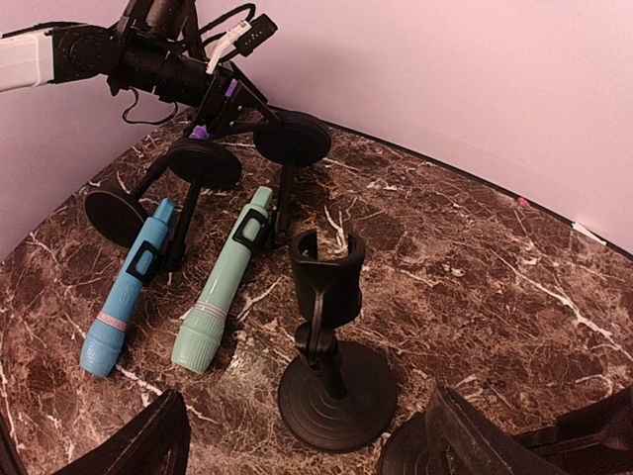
Question: If x runs from the photo's left edge rightward, is the blue microphone at (102, 348)'s x minus the green microphone at (201, 332)'s x positive?
Answer: No

Question: On which side should I place a label so it stays clear of the green microphone at (201, 332), left or right?
Answer: Right

